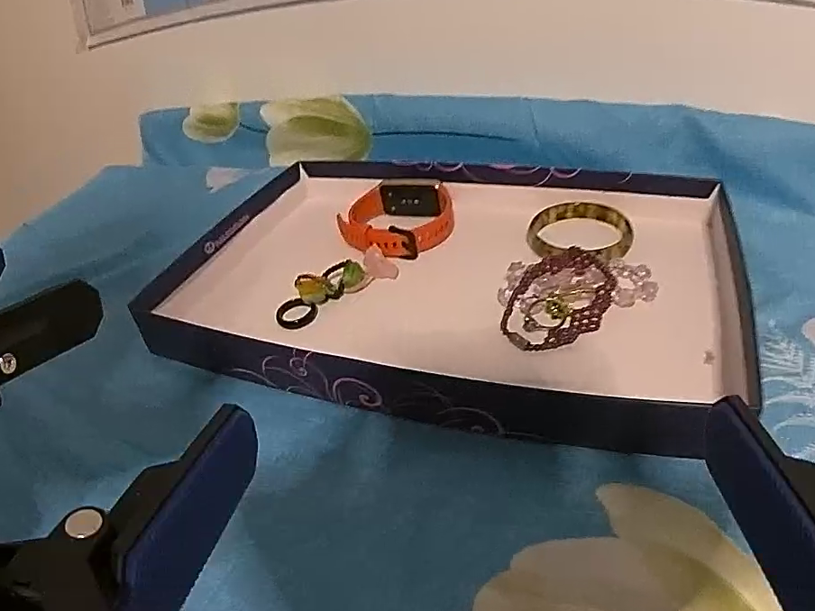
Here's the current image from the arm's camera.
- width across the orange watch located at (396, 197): 7 cm
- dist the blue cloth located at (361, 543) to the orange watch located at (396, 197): 23 cm
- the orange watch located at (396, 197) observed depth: 36 cm
